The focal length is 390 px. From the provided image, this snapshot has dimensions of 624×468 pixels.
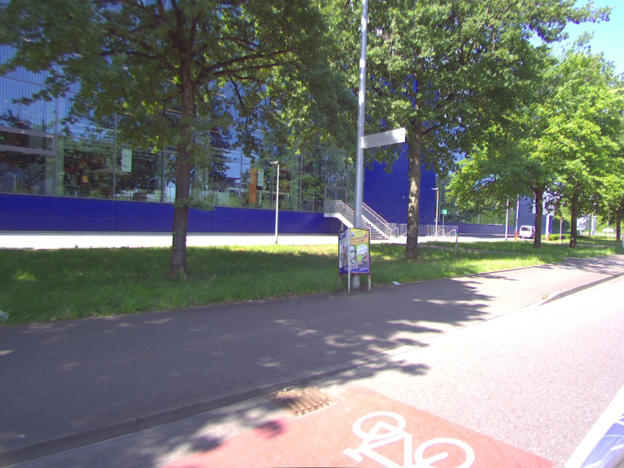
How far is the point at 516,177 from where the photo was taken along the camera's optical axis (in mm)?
23588

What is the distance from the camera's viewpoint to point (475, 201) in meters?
28.3

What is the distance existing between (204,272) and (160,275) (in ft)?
3.83

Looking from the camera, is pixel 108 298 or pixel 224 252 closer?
pixel 108 298

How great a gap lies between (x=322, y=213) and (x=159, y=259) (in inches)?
820

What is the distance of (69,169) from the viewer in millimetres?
30569

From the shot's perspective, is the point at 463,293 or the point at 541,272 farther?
the point at 541,272

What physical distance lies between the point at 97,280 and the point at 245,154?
691cm

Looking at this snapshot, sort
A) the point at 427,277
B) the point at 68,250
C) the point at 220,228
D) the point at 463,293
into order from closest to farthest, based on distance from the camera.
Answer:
the point at 463,293
the point at 427,277
the point at 68,250
the point at 220,228

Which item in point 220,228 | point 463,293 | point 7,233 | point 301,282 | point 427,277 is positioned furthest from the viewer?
point 220,228

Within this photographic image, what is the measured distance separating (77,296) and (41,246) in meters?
9.16

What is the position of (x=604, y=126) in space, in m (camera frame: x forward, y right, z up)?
(24.59, 18.78, 6.60)

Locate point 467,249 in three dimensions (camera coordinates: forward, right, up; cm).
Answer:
(2067, 833, -77)

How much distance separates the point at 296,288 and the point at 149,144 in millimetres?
9137

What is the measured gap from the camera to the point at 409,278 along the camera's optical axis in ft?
31.5

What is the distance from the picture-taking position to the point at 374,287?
8.40m

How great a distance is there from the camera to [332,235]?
100 ft

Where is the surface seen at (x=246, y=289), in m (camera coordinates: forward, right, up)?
(6.90, -1.17, -0.95)

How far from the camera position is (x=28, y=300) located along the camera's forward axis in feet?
17.8

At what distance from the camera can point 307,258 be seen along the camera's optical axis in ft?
49.4

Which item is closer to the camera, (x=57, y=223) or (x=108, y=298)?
(x=108, y=298)

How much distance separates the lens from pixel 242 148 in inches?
545

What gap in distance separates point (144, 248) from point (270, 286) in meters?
8.26
